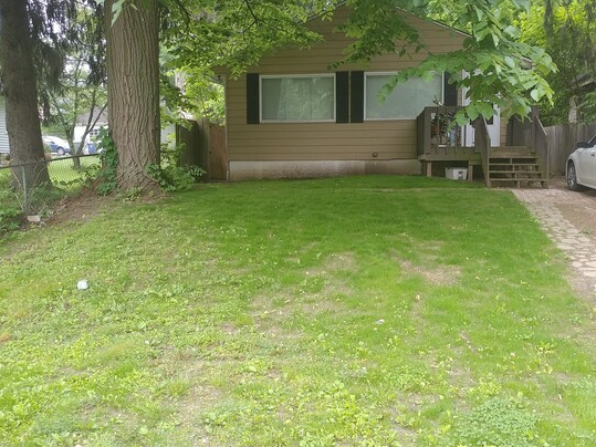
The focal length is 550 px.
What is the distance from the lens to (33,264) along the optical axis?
6534 millimetres

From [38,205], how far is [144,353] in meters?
5.19

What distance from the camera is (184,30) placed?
1223cm

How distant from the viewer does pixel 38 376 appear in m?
4.00

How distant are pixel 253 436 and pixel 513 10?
17.6 feet

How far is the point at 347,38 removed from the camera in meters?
13.9

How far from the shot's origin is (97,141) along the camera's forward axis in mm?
9429

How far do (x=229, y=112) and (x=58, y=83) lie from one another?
4.13 metres

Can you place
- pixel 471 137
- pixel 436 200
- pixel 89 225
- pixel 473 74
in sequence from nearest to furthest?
1. pixel 473 74
2. pixel 89 225
3. pixel 436 200
4. pixel 471 137

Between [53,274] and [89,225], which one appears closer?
[53,274]

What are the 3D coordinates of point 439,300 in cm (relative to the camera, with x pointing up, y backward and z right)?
(-72, -519, 133)

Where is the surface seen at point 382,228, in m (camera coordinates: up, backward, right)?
(-0.07, -7.60, 1.15)

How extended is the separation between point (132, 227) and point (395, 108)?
8531 mm

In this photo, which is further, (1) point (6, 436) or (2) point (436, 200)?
(2) point (436, 200)

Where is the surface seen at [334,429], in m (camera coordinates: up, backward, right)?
(-1.20, -3.21, 0.21)

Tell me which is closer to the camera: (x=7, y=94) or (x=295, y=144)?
(x=7, y=94)

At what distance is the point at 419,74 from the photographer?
5.24 m

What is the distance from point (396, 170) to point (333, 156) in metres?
1.64

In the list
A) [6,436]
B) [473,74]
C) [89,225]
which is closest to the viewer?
[6,436]

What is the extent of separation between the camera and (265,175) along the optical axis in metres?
14.5

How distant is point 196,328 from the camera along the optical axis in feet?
15.8

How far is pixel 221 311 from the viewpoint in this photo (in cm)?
516

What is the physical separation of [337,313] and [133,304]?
2009 millimetres
